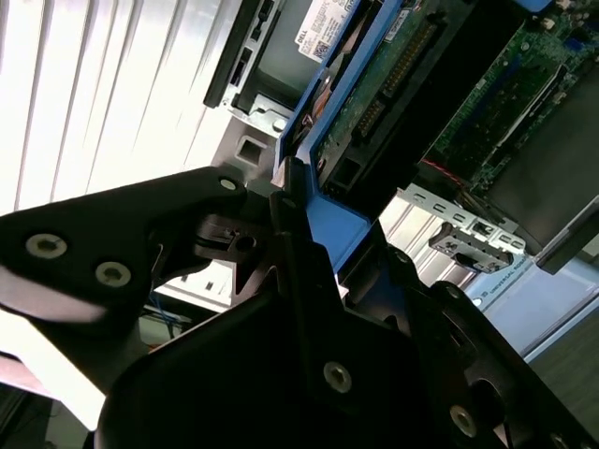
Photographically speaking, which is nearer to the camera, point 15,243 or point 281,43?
point 15,243

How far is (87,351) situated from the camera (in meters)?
0.065

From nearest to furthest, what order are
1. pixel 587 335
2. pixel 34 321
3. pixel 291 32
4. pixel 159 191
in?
pixel 34 321 → pixel 159 191 → pixel 291 32 → pixel 587 335

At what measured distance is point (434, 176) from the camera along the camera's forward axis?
1.023ft

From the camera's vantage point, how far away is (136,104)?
0.429 m

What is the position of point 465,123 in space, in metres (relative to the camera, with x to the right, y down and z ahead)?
(0.195, -0.115, 0.430)

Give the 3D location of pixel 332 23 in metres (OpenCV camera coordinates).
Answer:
(0.023, -0.137, 0.253)

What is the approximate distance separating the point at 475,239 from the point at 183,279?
1.340 ft

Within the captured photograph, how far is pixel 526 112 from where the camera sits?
0.362 meters

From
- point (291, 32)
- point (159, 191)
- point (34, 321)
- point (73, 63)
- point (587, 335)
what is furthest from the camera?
point (587, 335)

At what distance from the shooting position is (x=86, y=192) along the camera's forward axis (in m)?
0.485

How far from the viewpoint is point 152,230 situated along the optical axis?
8.4 cm

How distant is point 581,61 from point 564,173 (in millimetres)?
133

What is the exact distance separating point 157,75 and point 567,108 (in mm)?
463

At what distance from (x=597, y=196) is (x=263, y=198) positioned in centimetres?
33.9

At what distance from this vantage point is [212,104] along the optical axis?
26.4cm

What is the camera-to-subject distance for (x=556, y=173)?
0.388 meters

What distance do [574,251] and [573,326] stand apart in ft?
1.145

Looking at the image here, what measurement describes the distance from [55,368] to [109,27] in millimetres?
426

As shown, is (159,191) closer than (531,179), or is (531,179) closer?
(159,191)

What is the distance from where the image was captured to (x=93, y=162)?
0.464 meters

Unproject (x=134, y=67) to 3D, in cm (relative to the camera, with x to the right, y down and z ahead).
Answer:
(-18.3, -17.2, 40.8)
